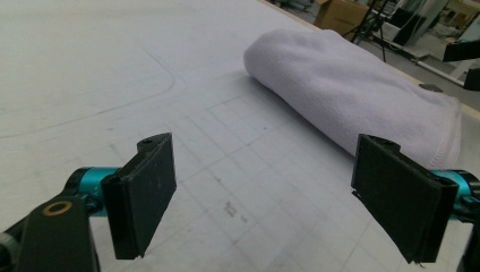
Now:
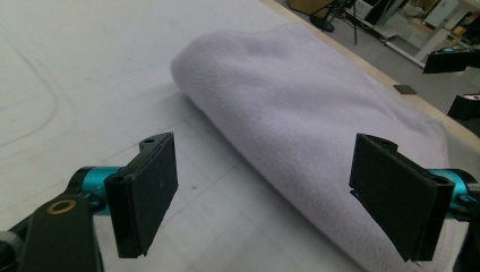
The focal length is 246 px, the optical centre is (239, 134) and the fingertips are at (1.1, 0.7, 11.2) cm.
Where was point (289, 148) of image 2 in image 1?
[330, 98]
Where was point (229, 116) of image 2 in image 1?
[287, 80]
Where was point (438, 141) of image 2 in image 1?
[452, 108]
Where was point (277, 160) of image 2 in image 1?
[323, 105]
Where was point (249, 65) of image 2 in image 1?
[299, 51]
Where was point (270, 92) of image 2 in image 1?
[314, 66]
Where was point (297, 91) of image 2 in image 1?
[333, 67]
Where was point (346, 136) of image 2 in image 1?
[372, 100]
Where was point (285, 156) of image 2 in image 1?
[328, 104]
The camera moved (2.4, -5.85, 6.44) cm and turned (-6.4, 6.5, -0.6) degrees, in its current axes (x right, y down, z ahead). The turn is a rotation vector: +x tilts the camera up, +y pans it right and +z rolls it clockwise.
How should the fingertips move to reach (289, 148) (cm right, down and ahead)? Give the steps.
Match in image 1: (330, 98)
Lens distortion: small
Without the rotation = (330, 98) rotated by (6.4, -6.5, 0.6) degrees = (302, 72)
Parallax in y = 72 - 148 = -76 px
Pixels from centre = 72 - 134 = -62 px
Depth = (focal length * move down - pixels from centre * move ahead) / parallax = (246 * (-5.85) - (-62) * 6.44) / (-76) = (-1439.1 - (-399.28)) / (-76) = -1039.82 / (-76) = 13.7 cm
Right of the camera = (x - centre x) * depth / focal length = (289 - 239) * 13.7 / 246 = 2.8 cm
Down from the camera = (y - centre y) * depth / focal length = (148 - 134) * 13.7 / 246 = 0.8 cm
Offset = (right, down, depth) - fingertips = (2.8, 0.8, 13.7) - (1.1, 0.7, 11.2) = (1.7, 0.1, 2.5) cm
Would closing now pinch that exact spot? no
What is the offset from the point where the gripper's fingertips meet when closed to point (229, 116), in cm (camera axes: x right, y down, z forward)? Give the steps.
Match in image 1: (287, 80)
Lens distortion: small
Without the rotation = (287, 80) rotated by (6.4, -6.5, 0.6) degrees = (260, 52)
Parallax in y = 52 - 116 = -64 px
Pixels from centre = 52 - 134 = -82 px
Depth = (focal length * move down - pixels from centre * move ahead) / parallax = (246 * (-5.85) - (-82) * 6.44) / (-64) = (-1439.1 - (-528.08)) / (-64) = -911.02 / (-64) = 14.2 cm
Right of the camera = (x - centre x) * depth / focal length = (229 - 239) * 14.2 / 246 = -0.6 cm
Down from the camera = (y - centre y) * depth / focal length = (116 - 134) * 14.2 / 246 = -1.0 cm
Offset = (right, down, depth) - fingertips = (-0.6, -1.0, 14.2) - (1.1, 0.7, 11.2) = (-1.7, -1.7, 3.0) cm
Would closing now pinch that exact spot? no
